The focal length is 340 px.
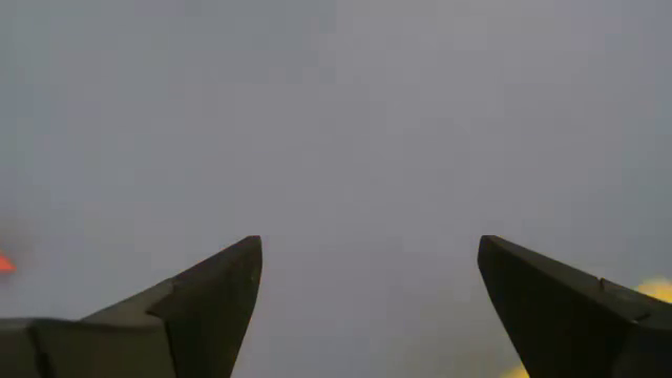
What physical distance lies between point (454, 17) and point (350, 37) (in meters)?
0.094

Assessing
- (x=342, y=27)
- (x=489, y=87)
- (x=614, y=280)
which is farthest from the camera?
(x=342, y=27)

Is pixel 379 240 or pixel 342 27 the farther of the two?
pixel 342 27

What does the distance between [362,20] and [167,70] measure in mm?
179

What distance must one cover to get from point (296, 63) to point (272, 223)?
14.2cm

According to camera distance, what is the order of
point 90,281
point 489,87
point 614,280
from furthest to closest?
point 489,87 → point 90,281 → point 614,280

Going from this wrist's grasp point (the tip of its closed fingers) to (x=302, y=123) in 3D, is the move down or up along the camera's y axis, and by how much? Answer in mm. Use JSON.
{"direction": "up", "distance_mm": 72}

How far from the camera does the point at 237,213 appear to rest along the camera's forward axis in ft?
0.805

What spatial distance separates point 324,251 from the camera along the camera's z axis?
23.1cm

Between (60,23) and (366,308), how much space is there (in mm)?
384

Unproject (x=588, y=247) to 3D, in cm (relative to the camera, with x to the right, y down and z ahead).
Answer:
(16.4, 3.7, 22.0)

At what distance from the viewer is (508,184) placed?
23.9cm

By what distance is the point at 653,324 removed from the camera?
5.5cm

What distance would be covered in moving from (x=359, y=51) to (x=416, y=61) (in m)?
0.049

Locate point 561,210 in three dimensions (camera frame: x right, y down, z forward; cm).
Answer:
(15.3, 1.4, 23.0)

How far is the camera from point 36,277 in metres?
0.237

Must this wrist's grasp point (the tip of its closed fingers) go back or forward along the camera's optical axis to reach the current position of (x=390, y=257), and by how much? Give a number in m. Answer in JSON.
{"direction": "forward", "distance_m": 0.117}

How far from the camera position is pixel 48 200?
259 mm

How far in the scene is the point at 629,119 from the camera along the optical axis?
252 millimetres

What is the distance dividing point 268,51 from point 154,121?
0.113 metres

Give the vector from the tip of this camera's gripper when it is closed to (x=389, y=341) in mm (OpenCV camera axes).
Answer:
(21, 75, 99)

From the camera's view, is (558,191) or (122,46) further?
(122,46)

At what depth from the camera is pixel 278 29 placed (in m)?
0.307

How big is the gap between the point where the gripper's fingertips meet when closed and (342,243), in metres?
0.125

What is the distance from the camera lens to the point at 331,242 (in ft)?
0.766

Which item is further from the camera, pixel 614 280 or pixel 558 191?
pixel 558 191

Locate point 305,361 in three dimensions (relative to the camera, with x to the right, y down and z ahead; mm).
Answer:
(-20, 105, 207)
